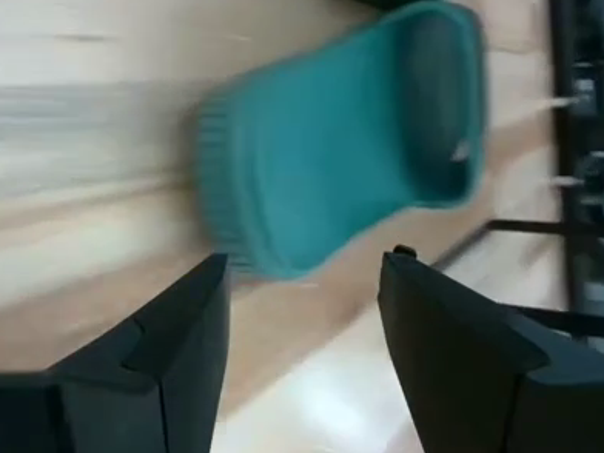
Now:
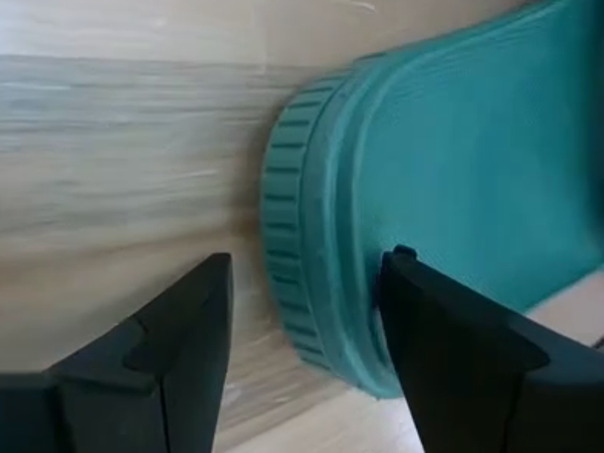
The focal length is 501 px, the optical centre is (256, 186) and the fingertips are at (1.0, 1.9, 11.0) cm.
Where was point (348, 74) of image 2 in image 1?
[237, 90]
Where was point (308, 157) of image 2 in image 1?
[226, 152]
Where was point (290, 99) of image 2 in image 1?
[201, 105]
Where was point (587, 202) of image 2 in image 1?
[401, 163]
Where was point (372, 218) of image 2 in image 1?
[266, 190]
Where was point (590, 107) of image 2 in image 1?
[394, 97]
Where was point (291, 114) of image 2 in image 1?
[209, 122]
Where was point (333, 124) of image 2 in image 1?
[236, 130]
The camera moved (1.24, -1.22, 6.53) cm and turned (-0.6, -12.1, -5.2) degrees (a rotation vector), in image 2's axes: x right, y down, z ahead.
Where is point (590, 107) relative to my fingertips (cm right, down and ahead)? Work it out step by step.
Same point in image 1: (394, 97)
Lens distortion: small
Without the rotation = (394, 97) rotated by (0.6, 12.1, 5.2) degrees = (526, 103)
Parallax in x = 526 − 590 = -64 px
Pixels from centre = 526 − 256 = 270 px
Depth = (focal length × move right − pixels from centre × move ahead) / parallax = (501 × 1.24 − 270 × 6.53) / (-64) = (621.24 − 1763.1) / (-64) = -1141.86 / (-64) = 17.8 cm
Right of the camera ≈ 12.0 cm
Down from the camera ≈ -2.9 cm
Offset = (right, down, depth) − fingertips = (12.0, -2.9, 17.8) − (1.0, 1.9, 11.0) = (11.0, -4.8, 6.8) cm
Between the fingers? no
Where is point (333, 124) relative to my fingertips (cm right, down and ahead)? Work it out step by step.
Same point in image 1: (236, 130)
Lens distortion: too large to triangulate
Estimated depth ≈ 10.5 cm
Right of the camera = (x − centre x) × depth / focal length = (333 − 256) × 10.5 / 501 = 1.6 cm
Down from the camera = (y − centre y) × depth / focal length = (124 − 186) × 10.5 / 501 = -1.3 cm
Offset = (right, down, depth) − fingertips = (1.6, -1.3, 10.5) − (1.0, 1.9, 11.0) = (0.6, -3.2, -0.5) cm
Between the fingers? no
